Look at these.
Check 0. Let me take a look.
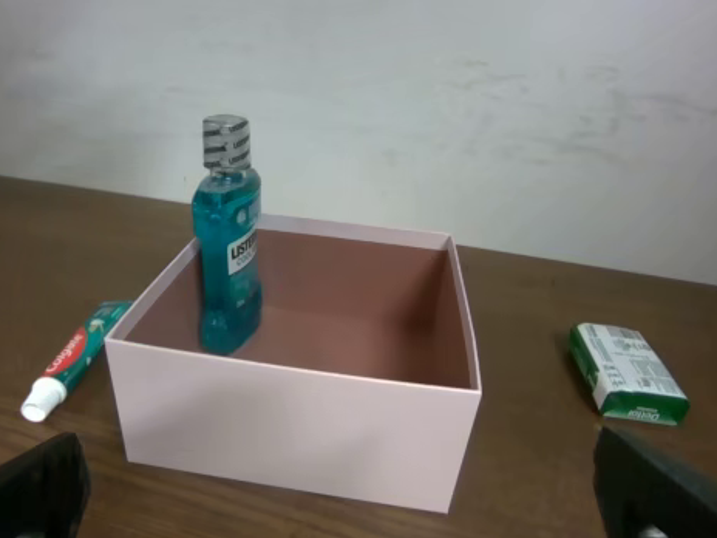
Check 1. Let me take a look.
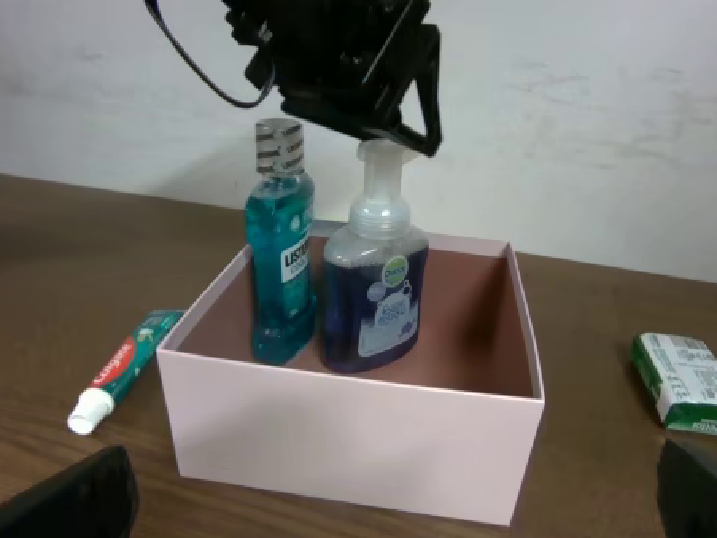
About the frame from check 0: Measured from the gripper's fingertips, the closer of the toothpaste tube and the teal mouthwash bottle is the teal mouthwash bottle.
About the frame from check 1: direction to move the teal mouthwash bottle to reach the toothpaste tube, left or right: left
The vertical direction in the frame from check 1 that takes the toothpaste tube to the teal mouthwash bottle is up.
